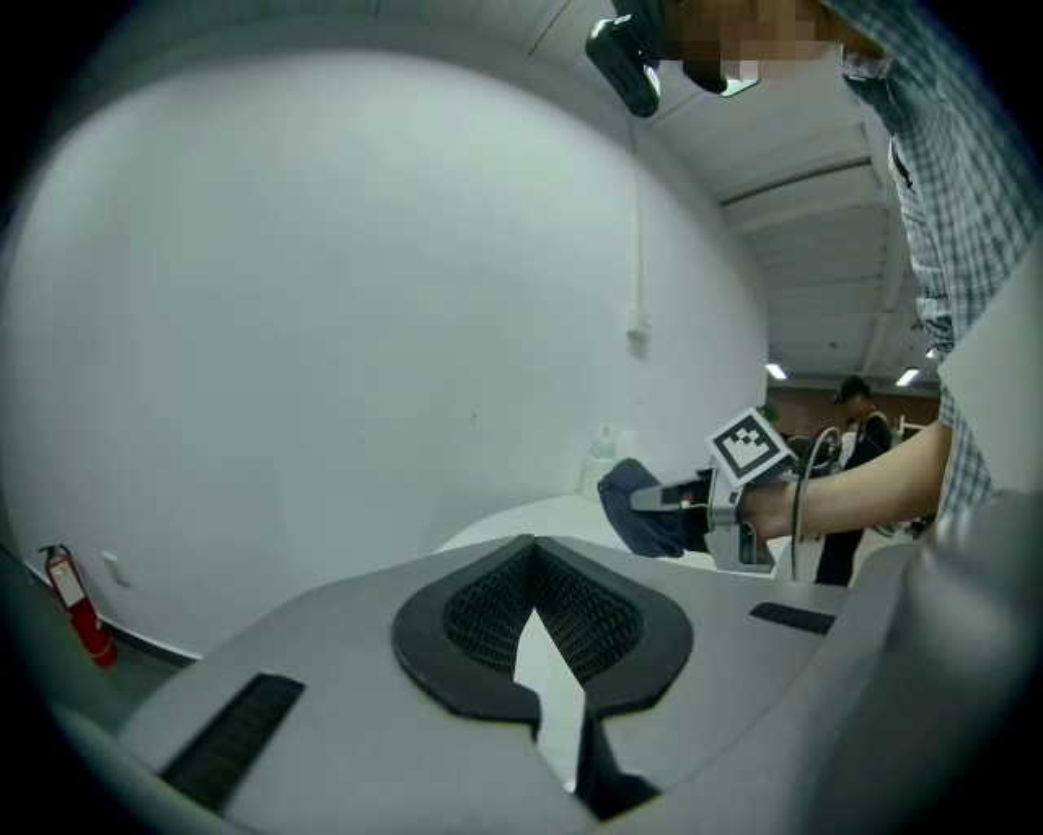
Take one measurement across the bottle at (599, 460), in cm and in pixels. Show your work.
Real span ≈ 19.6 cm
Endpoints: (585, 496), (610, 435)
Span in pixels = sqrt((610 - 585)^2 + (496 - 435)^2) = 66 px
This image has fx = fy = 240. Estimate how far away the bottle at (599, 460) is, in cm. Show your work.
Depth = focal length * real span / span in pixels = 240 * 19.6 / 66 = 71.3 cm
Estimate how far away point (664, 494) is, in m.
0.27
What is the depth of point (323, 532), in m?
0.42
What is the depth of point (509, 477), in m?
0.62
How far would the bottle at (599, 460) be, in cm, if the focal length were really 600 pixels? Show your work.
Depth = focal length * real span / span in pixels = 600 * 19.6 / 66 = 178.2 cm
